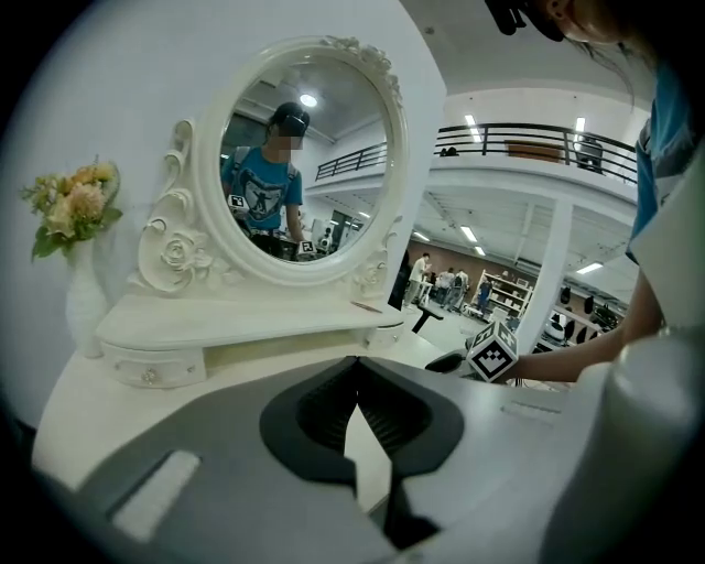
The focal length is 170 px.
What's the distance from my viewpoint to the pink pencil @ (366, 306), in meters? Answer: 0.530 meters or so.
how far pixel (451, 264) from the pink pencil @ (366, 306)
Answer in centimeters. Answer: Around 490.0 centimeters.
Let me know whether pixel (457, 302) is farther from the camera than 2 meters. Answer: Yes
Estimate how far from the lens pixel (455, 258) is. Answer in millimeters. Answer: It's roughly 4508 millimeters from the lens.
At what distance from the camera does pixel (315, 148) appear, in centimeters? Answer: About 33.4 centimeters from the camera.
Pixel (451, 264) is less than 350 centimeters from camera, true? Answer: No
